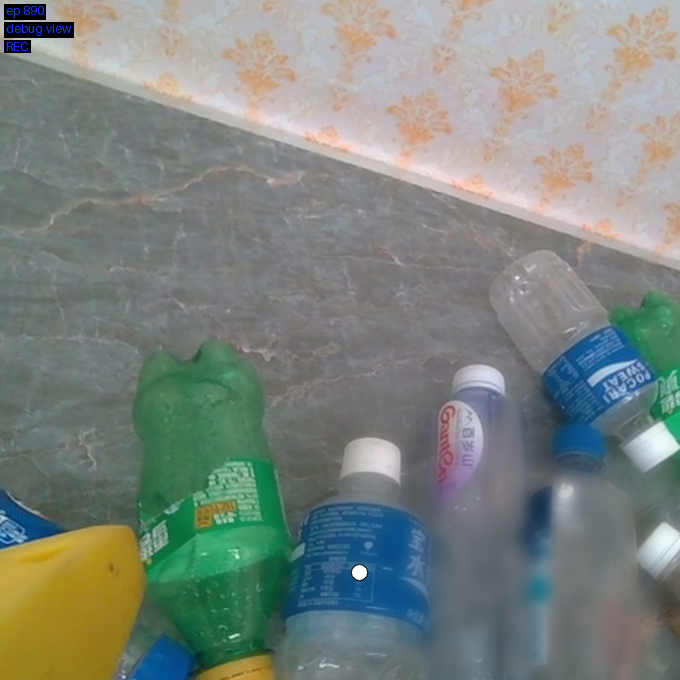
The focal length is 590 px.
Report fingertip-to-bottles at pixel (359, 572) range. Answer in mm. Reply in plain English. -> The bottles at pixel (359, 572) are 160 mm away.
